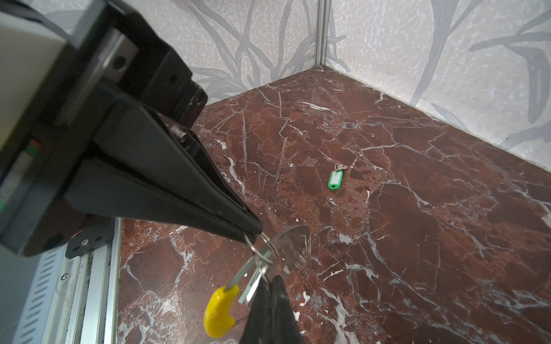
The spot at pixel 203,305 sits 10.4 in from the camera.
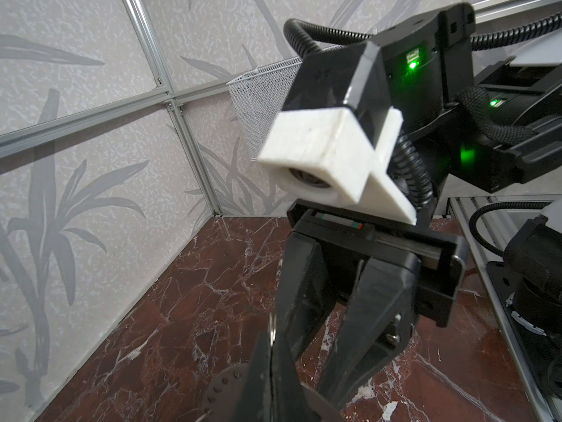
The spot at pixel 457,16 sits 5.3 in from the camera.
